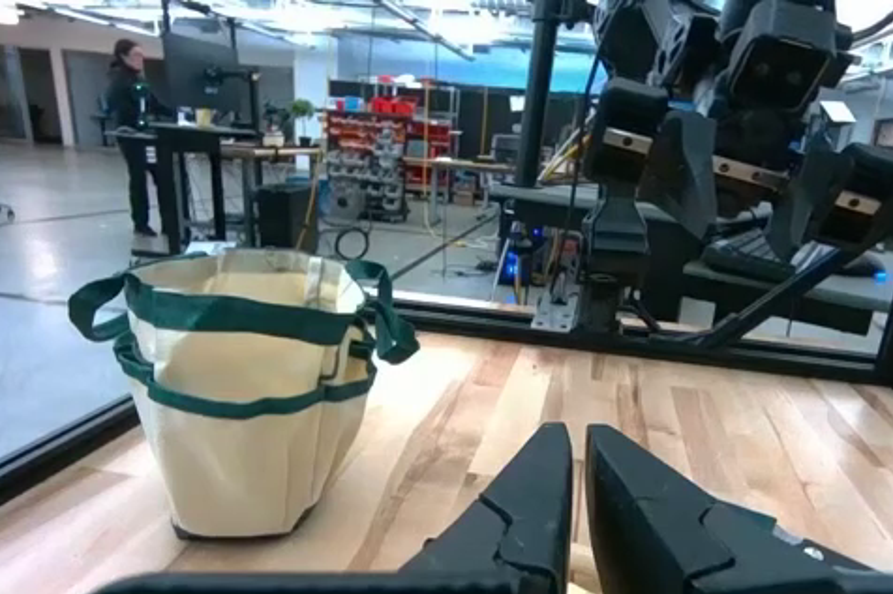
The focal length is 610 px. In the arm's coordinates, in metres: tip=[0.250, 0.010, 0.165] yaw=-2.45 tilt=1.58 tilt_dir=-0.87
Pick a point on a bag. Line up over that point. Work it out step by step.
Bag: pixel (248, 405)
Where the gripper would land: below the picture
Gap right in the picture ≈ -0.155 m
Gap up in the picture ≈ 0.203 m
Picture right, in the arm's axes = (cos(yaw), sin(yaw)) = (cos(-2.45), sin(-2.45)) = (-0.770, -0.638)
Picture up, in the arm's axes = (-sin(yaw), cos(yaw)) = (0.638, -0.770)
Move = gap right · picture right + gap up · picture up = -0.155 · (-0.770, -0.638) + 0.203 · (0.638, -0.770) = (0.249, -0.057) m
New position = tip + move = (0.250, 0.010) + (0.249, -0.057) = (0.499, -0.047) m
Distance to move = √(0.249² + (-0.057)²) = 0.255 m
Lined up to begin with (within 0.02 m)? 0.255 ≥ 0.02, so no
